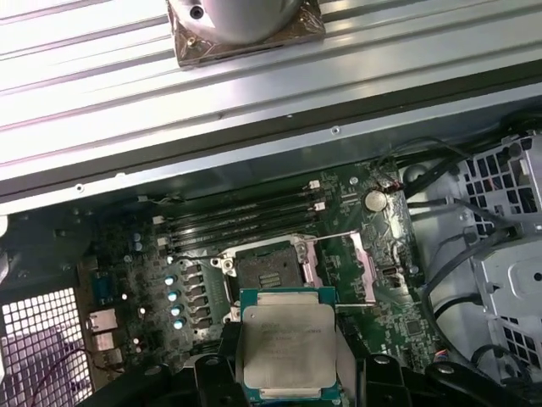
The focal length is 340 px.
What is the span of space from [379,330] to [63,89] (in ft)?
1.339

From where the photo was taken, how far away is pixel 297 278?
31.2 centimetres

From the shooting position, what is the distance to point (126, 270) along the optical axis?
0.321m

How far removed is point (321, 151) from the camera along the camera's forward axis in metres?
0.249

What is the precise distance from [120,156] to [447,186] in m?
0.303

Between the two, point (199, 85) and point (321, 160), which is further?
point (199, 85)

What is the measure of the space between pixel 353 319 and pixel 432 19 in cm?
31.9

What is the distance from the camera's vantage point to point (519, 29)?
1.143ft

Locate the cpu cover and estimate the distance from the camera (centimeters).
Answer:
(367, 267), 30.5 centimeters

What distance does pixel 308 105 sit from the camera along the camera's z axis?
1.149ft

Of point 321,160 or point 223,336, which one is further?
point 321,160

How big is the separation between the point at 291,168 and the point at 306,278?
10.2cm

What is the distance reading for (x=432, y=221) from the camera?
331 millimetres

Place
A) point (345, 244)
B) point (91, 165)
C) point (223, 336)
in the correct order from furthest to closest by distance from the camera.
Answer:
1. point (345, 244)
2. point (91, 165)
3. point (223, 336)

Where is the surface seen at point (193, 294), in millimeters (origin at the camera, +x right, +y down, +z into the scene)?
(-70, 81, 312)

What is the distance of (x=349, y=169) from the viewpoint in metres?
0.323

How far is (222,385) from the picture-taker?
0.097 m

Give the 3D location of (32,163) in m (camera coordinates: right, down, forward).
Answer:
(-0.252, -0.047, 0.355)
